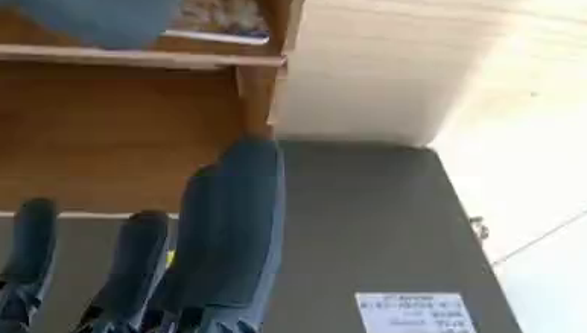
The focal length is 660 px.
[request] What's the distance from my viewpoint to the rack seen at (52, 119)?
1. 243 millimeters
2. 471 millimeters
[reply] 1. 243 millimeters
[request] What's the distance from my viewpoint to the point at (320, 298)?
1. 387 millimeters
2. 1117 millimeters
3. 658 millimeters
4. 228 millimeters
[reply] 1. 387 millimeters
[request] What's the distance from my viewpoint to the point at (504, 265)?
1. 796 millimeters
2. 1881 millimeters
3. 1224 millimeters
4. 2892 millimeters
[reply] 1. 796 millimeters
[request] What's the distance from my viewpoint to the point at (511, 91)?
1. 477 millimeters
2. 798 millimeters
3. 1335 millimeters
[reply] 1. 477 millimeters
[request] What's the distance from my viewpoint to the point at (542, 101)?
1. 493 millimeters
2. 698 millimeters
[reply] 1. 493 millimeters
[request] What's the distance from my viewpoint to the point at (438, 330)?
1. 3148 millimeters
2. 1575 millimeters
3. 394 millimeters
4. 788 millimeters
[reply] 3. 394 millimeters
